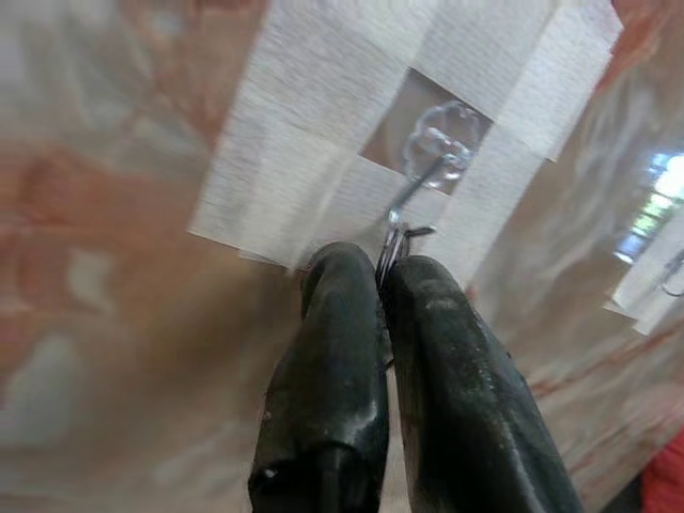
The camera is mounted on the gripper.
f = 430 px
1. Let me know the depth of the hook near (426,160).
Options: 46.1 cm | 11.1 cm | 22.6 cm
11.1 cm
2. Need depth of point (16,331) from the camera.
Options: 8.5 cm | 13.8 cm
8.5 cm
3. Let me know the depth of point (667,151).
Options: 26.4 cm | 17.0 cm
17.0 cm
